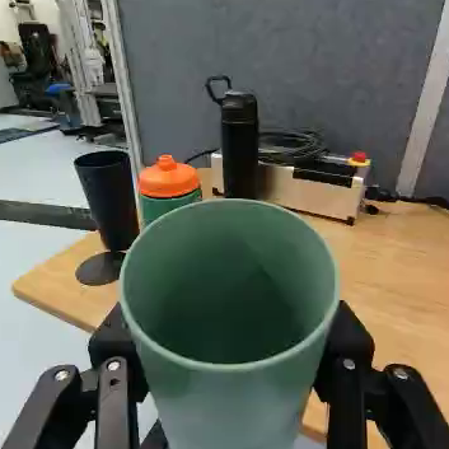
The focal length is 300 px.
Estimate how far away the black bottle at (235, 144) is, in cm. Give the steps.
Physical size: about 6.8 cm
Opposite edges: (221, 144), (258, 144)
Apparent size = 258 - 221 = 37 px
Depth = focal length * physical size / apparent size = 300 * 6.8 / 37 = 55.1 cm
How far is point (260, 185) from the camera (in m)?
0.678
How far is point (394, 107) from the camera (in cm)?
66.9
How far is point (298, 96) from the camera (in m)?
0.740
